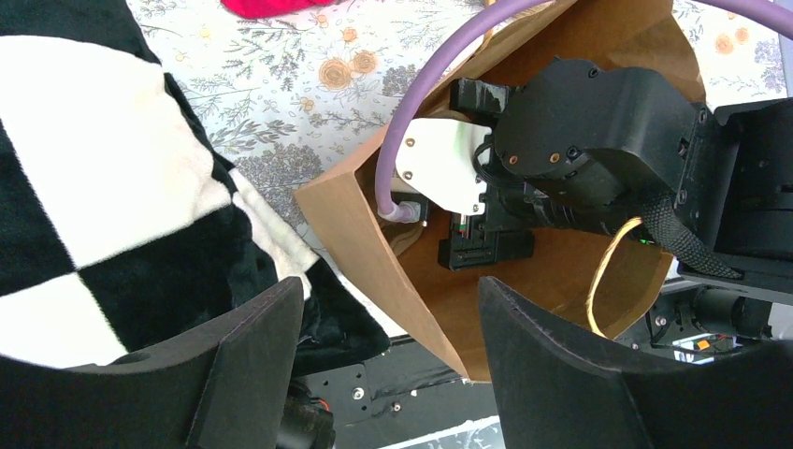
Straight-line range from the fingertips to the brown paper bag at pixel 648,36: 24 cm.
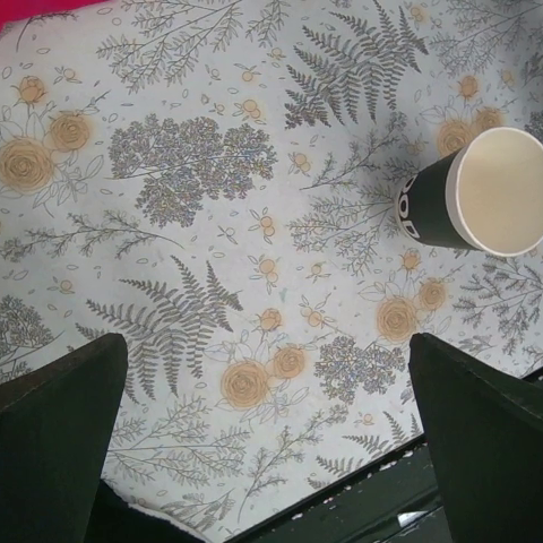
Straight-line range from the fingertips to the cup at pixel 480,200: 29 cm.
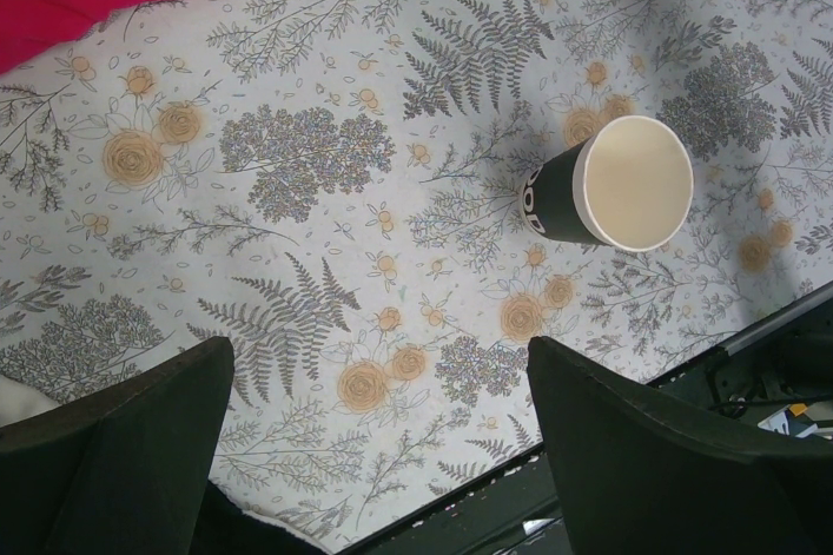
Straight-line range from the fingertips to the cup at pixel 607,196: 29 cm.
